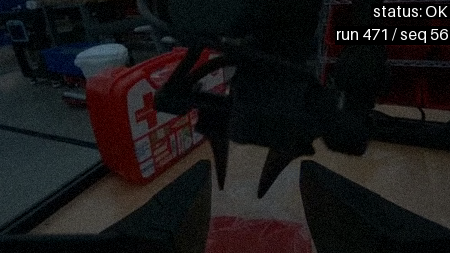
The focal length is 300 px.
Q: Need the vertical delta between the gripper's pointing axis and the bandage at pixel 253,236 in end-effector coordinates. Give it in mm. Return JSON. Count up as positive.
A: {"up_mm": -156}
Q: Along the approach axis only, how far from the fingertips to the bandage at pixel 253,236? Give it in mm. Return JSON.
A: {"answer_mm": 149}
